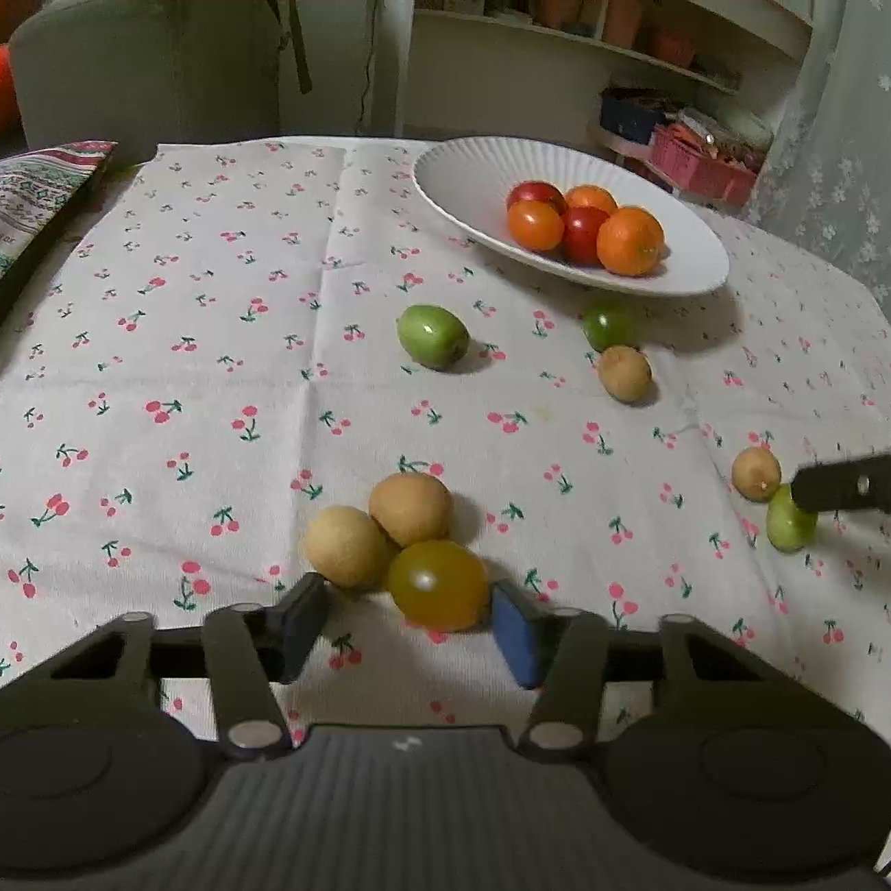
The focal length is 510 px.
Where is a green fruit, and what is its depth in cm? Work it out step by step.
Pixel: (435, 338)
Endpoints: (408, 353), (455, 316)
Span in the image = sqrt((455 - 408)^2 + (353 - 316)^2) = 60 px
Physical span ≈ 2.7 cm
Distance = focal length * physical span / span in the image = 510 * 2.7 / 60 = 22.9 cm
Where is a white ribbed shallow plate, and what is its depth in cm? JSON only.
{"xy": [465, 177], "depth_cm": 30.5}
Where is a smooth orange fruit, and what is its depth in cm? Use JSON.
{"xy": [629, 239], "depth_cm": 24.3}
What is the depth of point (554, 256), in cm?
28.4
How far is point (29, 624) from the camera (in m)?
0.141
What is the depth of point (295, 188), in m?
0.338
